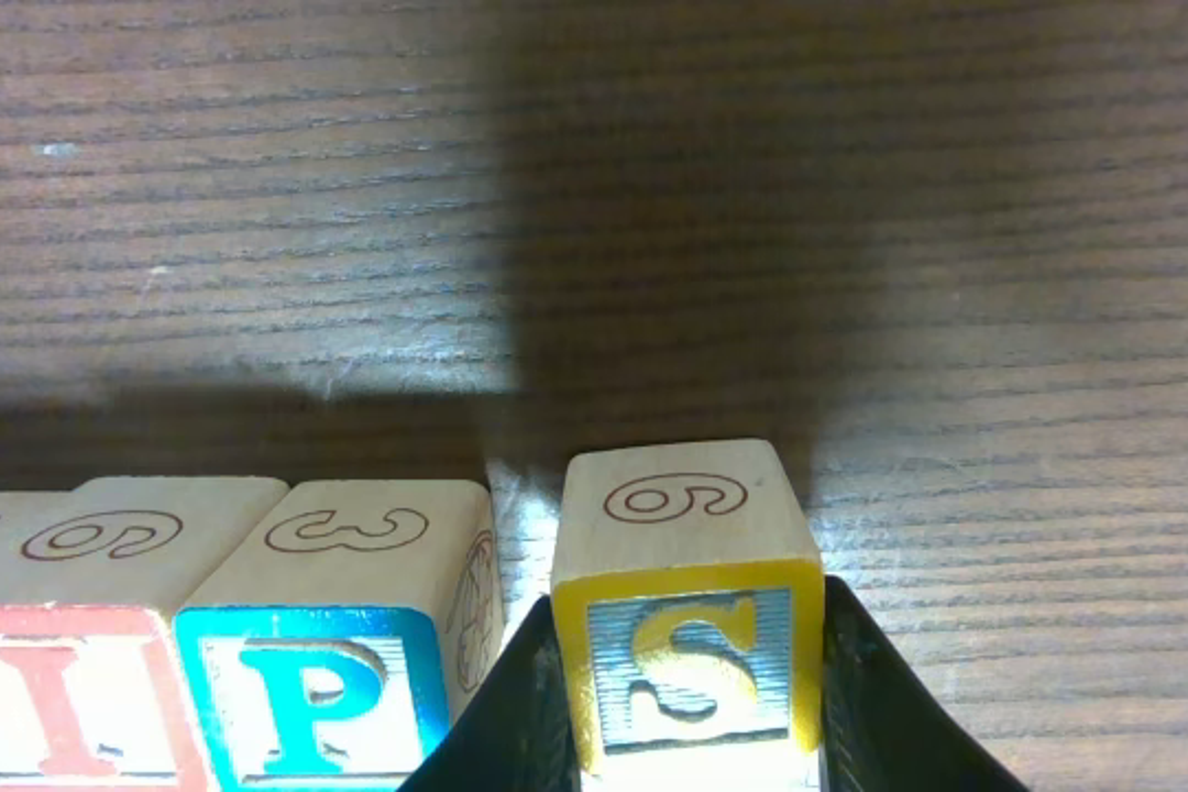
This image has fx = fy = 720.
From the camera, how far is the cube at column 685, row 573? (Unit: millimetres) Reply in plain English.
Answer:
The camera sees the cube at column 685, row 573 at a depth of 77 mm.
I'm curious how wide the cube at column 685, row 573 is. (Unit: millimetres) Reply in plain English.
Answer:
The cube at column 685, row 573 measures 29 mm across.
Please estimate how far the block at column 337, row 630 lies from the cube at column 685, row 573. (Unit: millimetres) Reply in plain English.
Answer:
Measured in 3D, the distance from the block at column 337, row 630 to the cube at column 685, row 573 is 39 mm.
